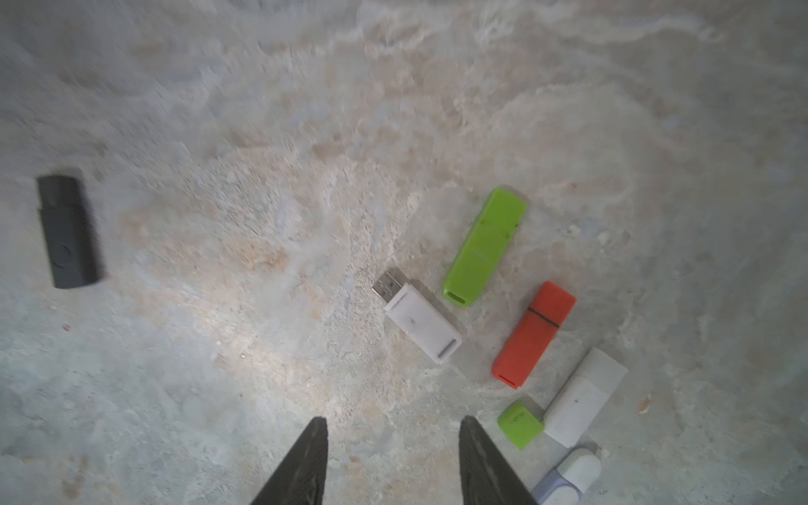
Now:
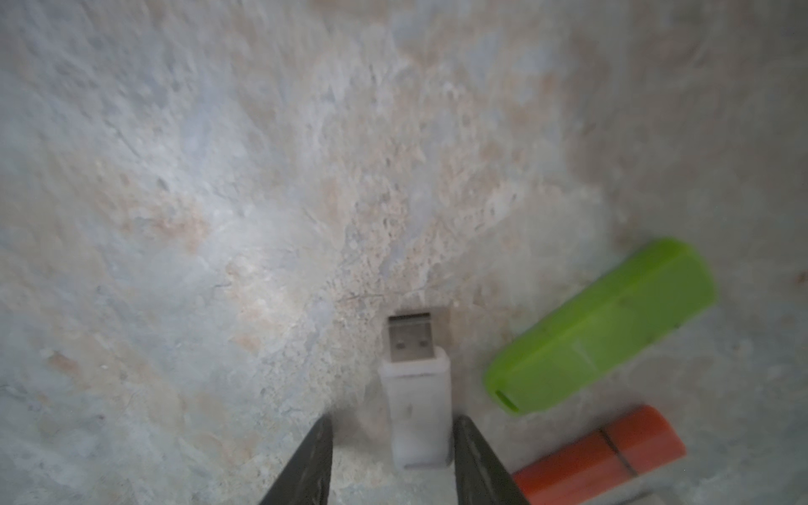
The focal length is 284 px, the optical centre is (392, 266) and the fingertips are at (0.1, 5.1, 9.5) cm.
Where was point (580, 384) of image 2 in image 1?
[488, 273]
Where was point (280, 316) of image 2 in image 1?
[329, 293]
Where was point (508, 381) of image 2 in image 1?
[450, 284]
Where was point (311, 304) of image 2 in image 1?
[342, 280]
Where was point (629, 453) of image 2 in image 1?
[544, 310]
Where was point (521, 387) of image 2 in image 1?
[458, 285]
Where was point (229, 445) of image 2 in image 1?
[314, 394]
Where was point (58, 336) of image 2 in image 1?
[220, 343]
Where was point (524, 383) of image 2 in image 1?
[458, 282]
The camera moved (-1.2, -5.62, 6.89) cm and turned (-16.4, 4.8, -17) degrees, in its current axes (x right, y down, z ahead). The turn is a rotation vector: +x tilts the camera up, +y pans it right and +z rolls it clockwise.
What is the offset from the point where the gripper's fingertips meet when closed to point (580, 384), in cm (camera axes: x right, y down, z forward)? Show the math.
In image 1: (488, 273)
Lens distortion: small
Corrected for the turn = (488, 273) rotated by (16.4, -4.8, 17) degrees = (470, 217)
Disparity in y = 217 − 384 = -167 px
Pixels from centre = 217 − 266 = -49 px
Depth = (focal length × move down − pixels from centre × move ahead) ÷ disparity = (284 × (-5.62) − (-49) × 6.89) ÷ (-167) = (-1596.08 − (-337.61)) ÷ (-167) = -1258.47 ÷ (-167) = 7.5 cm
Right of the camera ≈ 5.0 cm
Down from the camera ≈ 2.9 cm
From the fingertips = (right, down, depth) − fingertips = (5.0, 2.9, 7.5) − (0.1, 5.1, 9.5) = (4.9, -2.2, -2.0) cm
Would the fingertips close on that exact spot? no
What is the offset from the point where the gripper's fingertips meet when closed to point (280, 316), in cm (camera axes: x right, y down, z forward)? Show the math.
In image 1: (329, 293)
Lens distortion: small
Corrected for the turn = (329, 293) rotated by (16.4, -4.8, 17) degrees = (309, 187)
Disparity in y = 187 − 316 = -129 px
Pixels from centre = 187 − 266 = -79 px
Depth = (focal length × move down − pixels from centre × move ahead) ÷ disparity = (284 × (-5.62) − (-79) × 6.89) ÷ (-129) = (-1596.08 − (-544.31)) ÷ (-129) = -1051.77 ÷ (-129) = 8.2 cm
Right of the camera ≈ -3.2 cm
Down from the camera ≈ 1.3 cm
From the fingertips = (right, down, depth) − fingertips = (-3.2, 1.3, 8.2) − (0.1, 5.1, 9.5) = (-3.3, -3.8, -1.3) cm
Would the fingertips close on that exact spot? no
